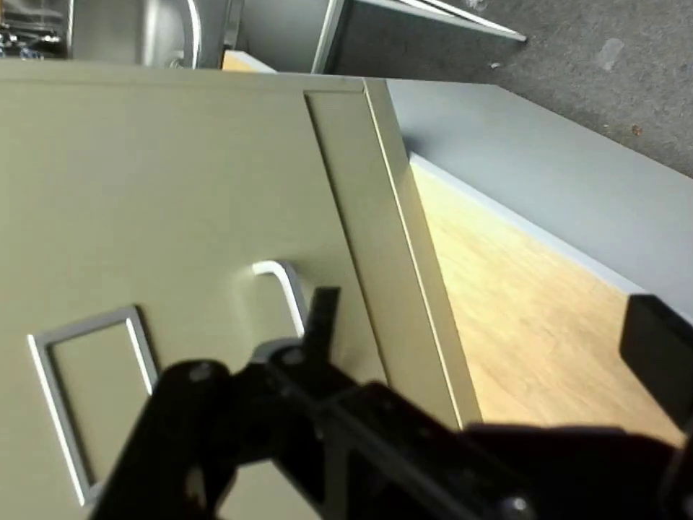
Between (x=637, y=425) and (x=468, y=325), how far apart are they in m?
0.172

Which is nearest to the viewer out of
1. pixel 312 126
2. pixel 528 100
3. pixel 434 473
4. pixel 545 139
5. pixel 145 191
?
pixel 434 473

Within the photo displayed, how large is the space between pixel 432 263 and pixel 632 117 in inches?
36.44

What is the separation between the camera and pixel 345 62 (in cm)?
168.0

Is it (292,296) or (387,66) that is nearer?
(292,296)

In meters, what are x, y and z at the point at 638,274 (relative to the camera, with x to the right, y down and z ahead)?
(0.288, 0.014, 0.509)

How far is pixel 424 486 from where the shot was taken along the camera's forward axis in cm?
7.3

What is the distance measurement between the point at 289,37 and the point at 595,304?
1.273 m

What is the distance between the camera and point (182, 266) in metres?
0.350

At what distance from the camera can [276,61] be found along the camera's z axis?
4.879ft

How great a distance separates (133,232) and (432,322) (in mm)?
295

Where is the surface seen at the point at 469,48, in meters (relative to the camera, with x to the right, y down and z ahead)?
(0.329, -0.564, 1.400)

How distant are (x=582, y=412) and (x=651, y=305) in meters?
0.381

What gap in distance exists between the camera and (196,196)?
36.5 centimetres

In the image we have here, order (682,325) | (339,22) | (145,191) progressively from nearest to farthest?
(682,325), (145,191), (339,22)

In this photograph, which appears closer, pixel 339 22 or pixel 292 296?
pixel 292 296

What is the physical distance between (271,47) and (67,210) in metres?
1.264

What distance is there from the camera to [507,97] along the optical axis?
1153 mm

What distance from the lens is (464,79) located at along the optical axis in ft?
4.686

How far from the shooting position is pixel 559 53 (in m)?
1.257

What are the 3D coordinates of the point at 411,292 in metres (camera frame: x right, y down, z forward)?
(0.063, 0.031, 0.503)

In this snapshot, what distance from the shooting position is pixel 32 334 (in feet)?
0.945

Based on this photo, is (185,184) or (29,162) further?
(185,184)
